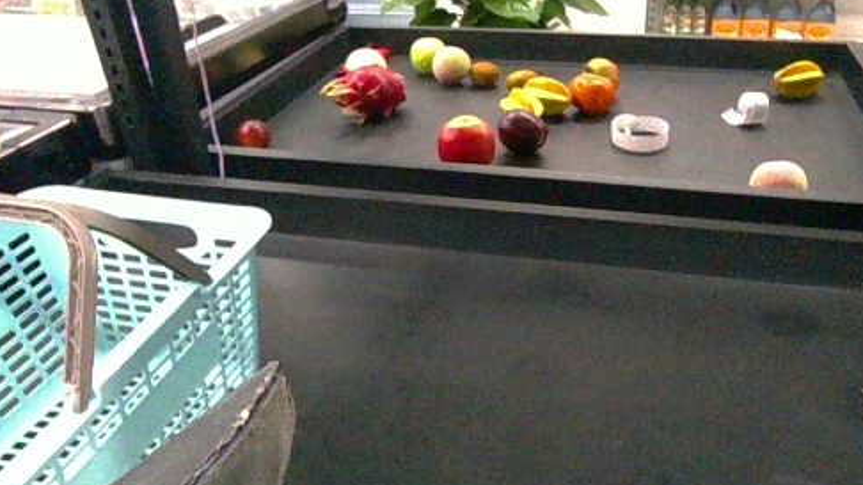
how much distance between gripper fingers and the handle
A rough figure will do.
Answer:
43cm
